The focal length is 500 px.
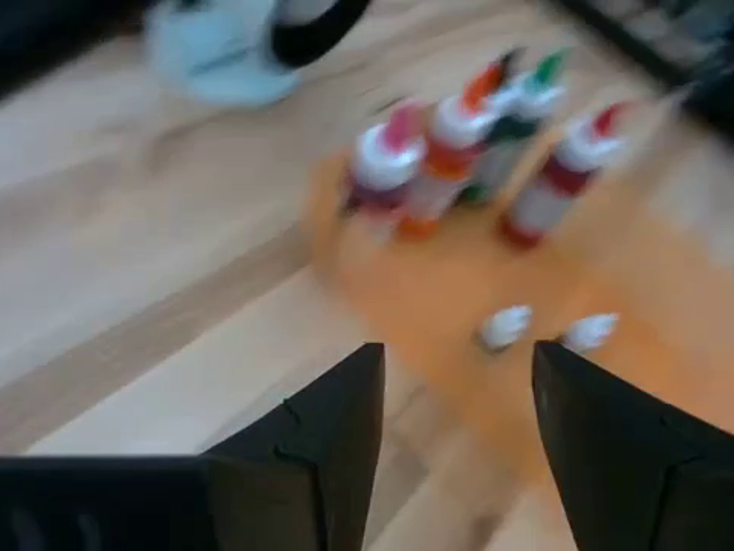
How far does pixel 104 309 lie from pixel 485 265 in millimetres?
226

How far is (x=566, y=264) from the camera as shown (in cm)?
35.8

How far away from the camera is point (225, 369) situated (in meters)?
0.252

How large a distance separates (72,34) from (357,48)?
213 mm

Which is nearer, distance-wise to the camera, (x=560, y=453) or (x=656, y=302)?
(x=560, y=453)

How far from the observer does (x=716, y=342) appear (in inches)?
12.47

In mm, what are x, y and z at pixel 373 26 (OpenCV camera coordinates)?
(8, -235, 471)

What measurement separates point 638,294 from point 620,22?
44.9 centimetres

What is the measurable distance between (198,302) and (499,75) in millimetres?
204

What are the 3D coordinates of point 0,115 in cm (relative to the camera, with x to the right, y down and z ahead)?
(-20.7, -9.1, 30.4)

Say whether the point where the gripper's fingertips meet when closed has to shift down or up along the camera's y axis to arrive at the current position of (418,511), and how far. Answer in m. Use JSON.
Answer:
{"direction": "down", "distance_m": 0.094}

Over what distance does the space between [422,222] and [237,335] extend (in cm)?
13.0

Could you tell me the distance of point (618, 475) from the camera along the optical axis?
65 millimetres

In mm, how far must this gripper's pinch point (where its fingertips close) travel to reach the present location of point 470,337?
197

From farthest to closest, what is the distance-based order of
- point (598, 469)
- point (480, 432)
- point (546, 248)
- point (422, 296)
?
point (546, 248), point (422, 296), point (480, 432), point (598, 469)

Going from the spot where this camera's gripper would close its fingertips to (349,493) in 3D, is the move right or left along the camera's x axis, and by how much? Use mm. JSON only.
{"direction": "left", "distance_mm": 24}

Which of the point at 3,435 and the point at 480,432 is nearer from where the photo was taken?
the point at 3,435

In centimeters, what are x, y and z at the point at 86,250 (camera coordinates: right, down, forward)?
(-14.4, -1.3, 27.0)

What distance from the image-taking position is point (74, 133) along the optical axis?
0.310 meters

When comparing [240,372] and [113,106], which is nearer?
[240,372]

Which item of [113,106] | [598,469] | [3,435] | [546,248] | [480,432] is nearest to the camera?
[598,469]

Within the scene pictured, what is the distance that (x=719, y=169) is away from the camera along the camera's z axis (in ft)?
1.670

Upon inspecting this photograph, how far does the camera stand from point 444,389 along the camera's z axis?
0.274 metres

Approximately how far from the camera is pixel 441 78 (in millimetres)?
453

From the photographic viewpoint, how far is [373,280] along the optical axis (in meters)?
0.258

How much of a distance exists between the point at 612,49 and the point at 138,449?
2.182 feet

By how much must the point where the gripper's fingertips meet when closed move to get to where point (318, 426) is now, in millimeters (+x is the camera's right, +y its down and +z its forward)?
(-28, 0, -39)
